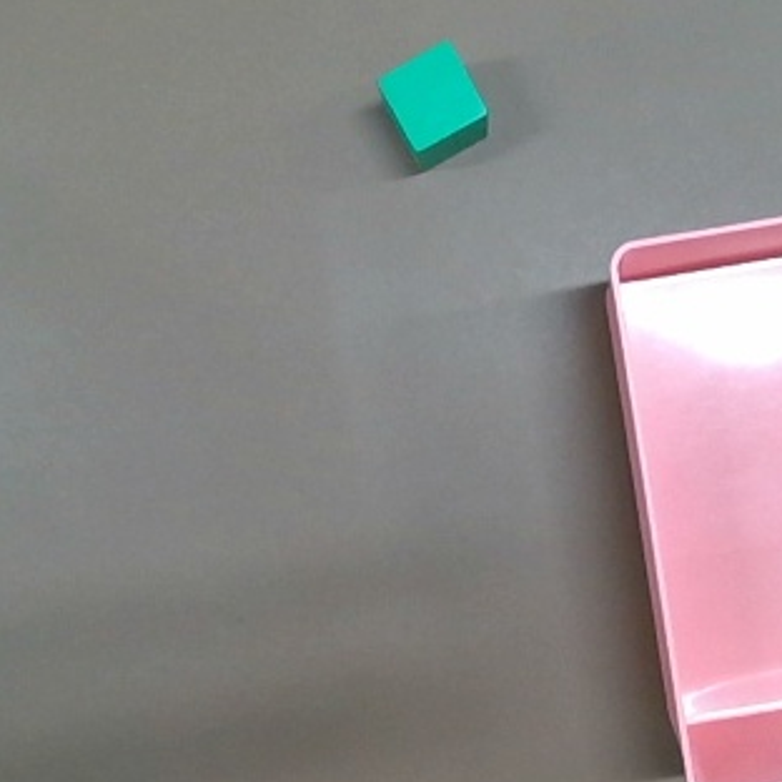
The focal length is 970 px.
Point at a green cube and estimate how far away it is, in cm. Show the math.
Position in the image: (434, 101)
Opposite edges: (411, 60), (459, 151)
Size in the image = √((459 - 411)² + (151 - 60)²) = 103 px
True size ≈ 5.8 cm
Distance = focal length · true size / size in the image = 970 · 5.8 / 103 = 54.6 cm
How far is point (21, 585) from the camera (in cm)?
64.9
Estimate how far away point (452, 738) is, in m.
0.66
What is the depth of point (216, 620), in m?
0.65
